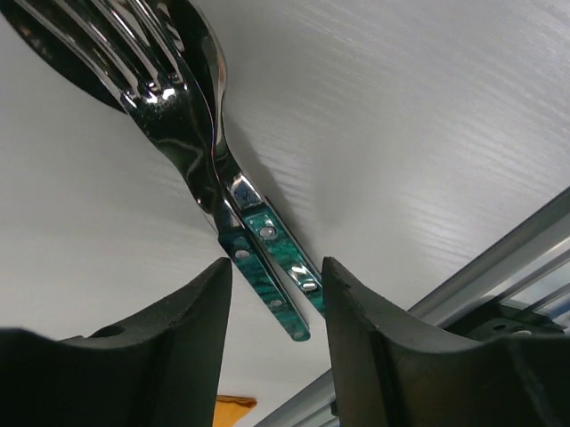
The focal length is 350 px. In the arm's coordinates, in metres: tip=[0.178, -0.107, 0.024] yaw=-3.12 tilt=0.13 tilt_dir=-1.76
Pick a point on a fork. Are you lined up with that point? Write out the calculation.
Fork: at (119, 39)
Going straight down, the gripper lands at: (276, 257)
Offset right in the picture ~ -0.039 m
Offset up in the picture ~ 0.089 m
Picture right, in the arm's axes = (cos(yaw), sin(yaw)) = (cos(-3.12), sin(-3.12)) = (-1.000, -0.022)
Picture up, in the arm's axes = (-sin(yaw), cos(yaw)) = (0.022, -1.000)
Move = offset right * picture right + offset up * picture up = -0.039 * (-1.000, -0.022) + 0.089 * (0.022, -1.000) = (0.041, -0.088) m
New position = tip + move = (0.178, -0.107) + (0.041, -0.088) = (0.219, -0.195) m
Distance to move = sqrt(0.041**2 + (-0.088)**2) = 0.097 m
Lined up (within 0.02 m)? 0.097 >= 0.02, so no
